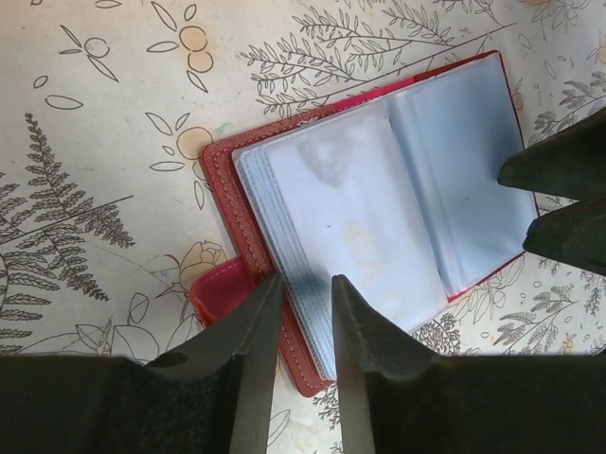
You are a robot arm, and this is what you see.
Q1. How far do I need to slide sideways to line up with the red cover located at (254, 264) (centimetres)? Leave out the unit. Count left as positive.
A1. 1.9

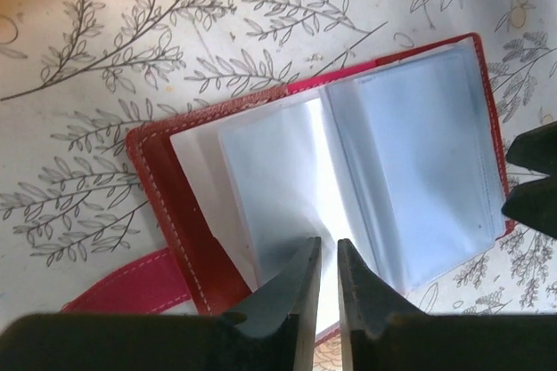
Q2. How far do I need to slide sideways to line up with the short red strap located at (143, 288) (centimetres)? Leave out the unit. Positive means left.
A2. 6.5

